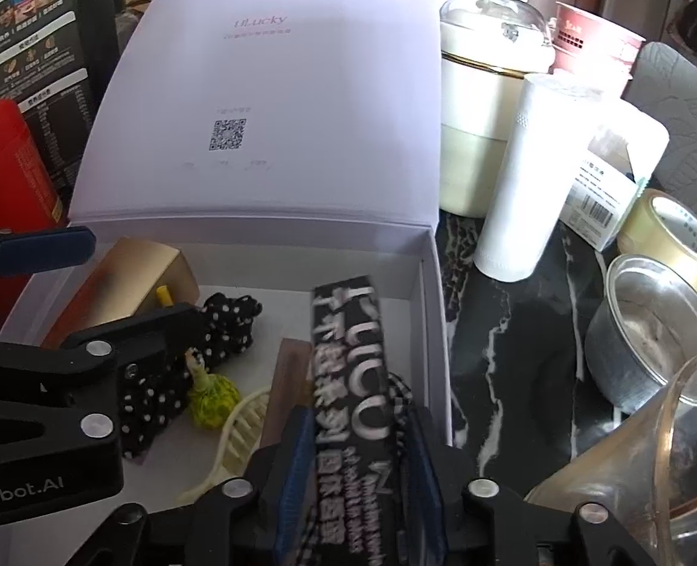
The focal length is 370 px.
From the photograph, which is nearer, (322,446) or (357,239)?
(322,446)

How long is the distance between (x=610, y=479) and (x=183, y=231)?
0.215 meters

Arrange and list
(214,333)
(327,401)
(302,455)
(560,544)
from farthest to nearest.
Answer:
(214,333) > (327,401) > (302,455) > (560,544)

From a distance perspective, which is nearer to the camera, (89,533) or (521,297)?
(89,533)

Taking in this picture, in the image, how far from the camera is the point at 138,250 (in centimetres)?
16.6

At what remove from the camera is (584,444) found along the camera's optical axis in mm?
156

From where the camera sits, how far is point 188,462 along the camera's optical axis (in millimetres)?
150

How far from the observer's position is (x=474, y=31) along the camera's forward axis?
0.173 m

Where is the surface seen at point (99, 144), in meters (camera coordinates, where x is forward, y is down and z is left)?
(0.191, -0.094, 0.161)

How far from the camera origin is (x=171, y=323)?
10.9cm

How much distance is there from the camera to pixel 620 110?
0.212 meters

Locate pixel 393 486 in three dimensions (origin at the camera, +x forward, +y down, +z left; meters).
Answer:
(0.091, 0.056, -0.012)

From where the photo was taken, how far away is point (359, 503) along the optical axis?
0.287ft

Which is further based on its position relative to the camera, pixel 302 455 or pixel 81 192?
pixel 81 192

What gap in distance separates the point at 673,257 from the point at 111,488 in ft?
1.109

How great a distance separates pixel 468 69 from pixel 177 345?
20.9cm

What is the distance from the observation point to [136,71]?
0.197 meters

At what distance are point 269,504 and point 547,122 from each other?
19.0 cm

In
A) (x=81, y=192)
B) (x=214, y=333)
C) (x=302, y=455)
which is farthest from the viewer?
(x=81, y=192)

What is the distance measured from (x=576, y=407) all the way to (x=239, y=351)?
0.185 meters

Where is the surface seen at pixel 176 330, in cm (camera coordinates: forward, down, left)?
(11.2, 1.5, 5.6)

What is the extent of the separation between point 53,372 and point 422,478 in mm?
94

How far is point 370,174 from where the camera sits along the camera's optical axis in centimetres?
17.6
